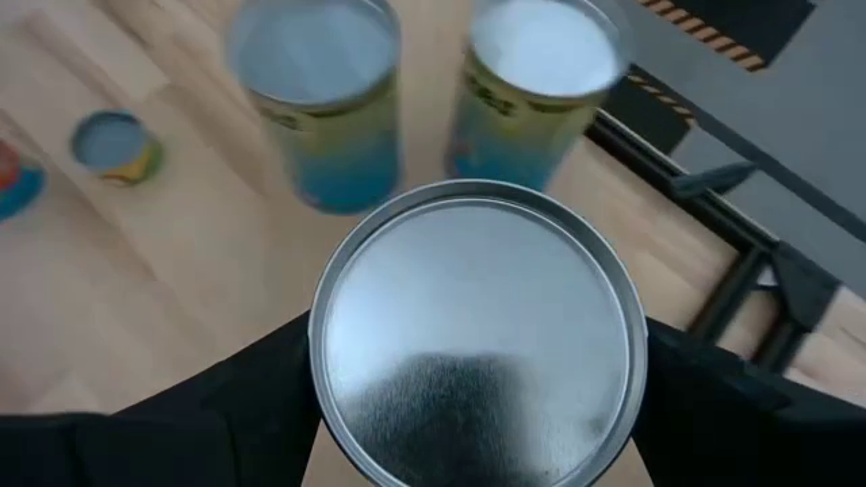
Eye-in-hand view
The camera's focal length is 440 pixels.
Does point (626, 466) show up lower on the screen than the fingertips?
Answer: yes
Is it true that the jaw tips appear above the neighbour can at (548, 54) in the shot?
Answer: no
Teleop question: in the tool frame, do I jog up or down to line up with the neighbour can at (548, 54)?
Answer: up
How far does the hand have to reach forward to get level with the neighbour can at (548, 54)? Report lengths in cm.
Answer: 10.0 centimetres
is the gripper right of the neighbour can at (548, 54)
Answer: no
